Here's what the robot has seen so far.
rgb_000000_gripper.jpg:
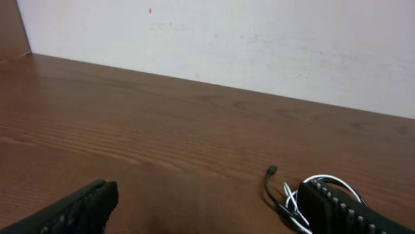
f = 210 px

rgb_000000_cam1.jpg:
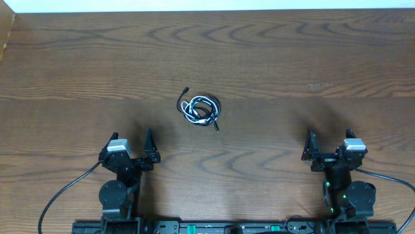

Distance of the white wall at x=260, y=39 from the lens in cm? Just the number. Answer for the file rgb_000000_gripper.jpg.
54.3

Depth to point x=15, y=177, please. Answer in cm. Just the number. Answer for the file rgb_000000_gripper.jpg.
26.7

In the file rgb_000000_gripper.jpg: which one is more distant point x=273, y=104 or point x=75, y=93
point x=273, y=104

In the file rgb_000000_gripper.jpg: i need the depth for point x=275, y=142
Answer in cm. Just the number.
41.8

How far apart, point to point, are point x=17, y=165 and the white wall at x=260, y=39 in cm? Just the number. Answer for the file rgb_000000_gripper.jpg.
54.1

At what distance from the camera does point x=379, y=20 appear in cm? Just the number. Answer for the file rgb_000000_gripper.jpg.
50.2

